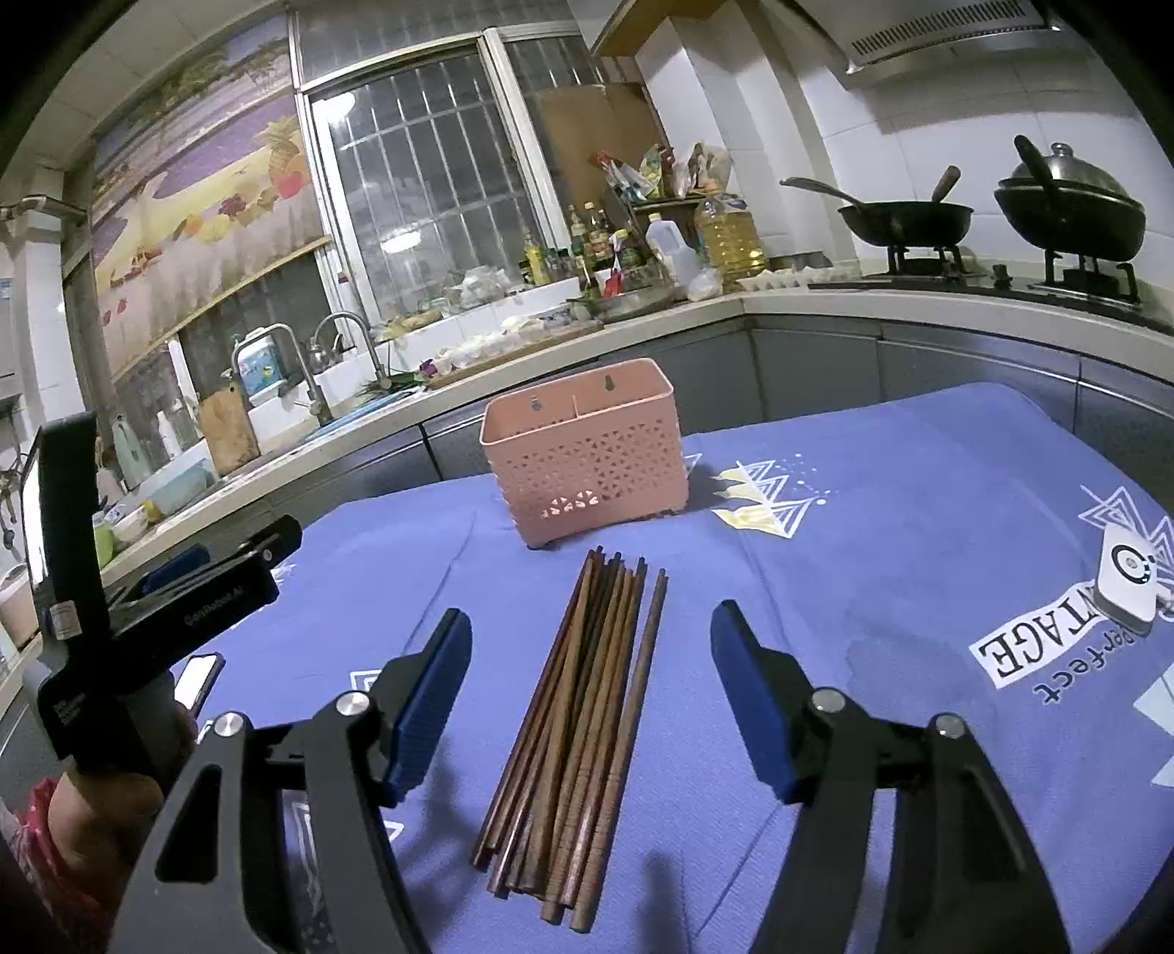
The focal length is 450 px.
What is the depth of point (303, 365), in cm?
102.9
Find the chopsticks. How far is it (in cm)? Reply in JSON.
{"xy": [580, 727], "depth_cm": 22.1}
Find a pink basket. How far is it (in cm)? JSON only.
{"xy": [588, 456], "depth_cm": 36.7}
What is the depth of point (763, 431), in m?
0.508
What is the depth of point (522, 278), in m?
1.318
